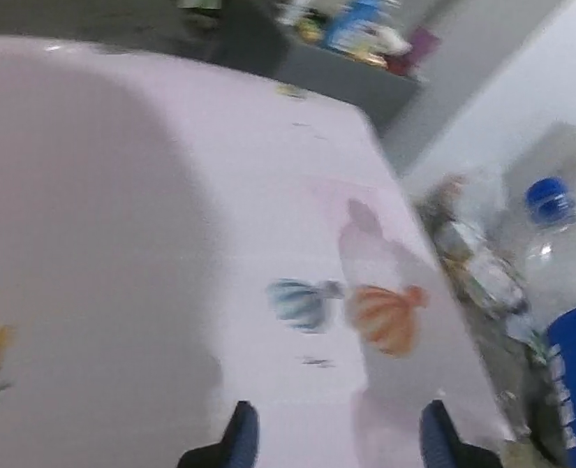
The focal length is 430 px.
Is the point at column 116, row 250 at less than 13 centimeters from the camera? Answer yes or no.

No.

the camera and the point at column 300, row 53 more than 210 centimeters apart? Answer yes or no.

No.

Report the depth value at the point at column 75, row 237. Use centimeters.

The point at column 75, row 237 sits about 22 centimeters away.

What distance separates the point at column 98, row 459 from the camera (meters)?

The point at column 98, row 459 sits about 0.15 meters away.

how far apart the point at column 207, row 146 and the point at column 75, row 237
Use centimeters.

It's about 14 centimeters.

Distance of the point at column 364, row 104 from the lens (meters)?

Estimated at 1.24 meters.

